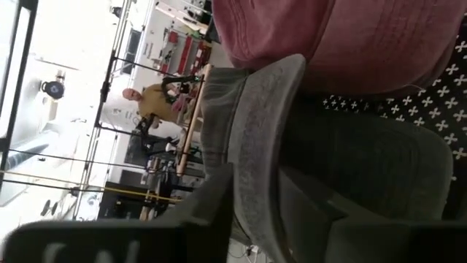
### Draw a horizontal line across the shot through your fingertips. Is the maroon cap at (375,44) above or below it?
Above

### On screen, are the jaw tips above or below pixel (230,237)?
Above

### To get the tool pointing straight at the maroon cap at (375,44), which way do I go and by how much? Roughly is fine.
Right by 86 mm; up by 58 mm

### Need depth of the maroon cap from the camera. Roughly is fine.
About 161 mm

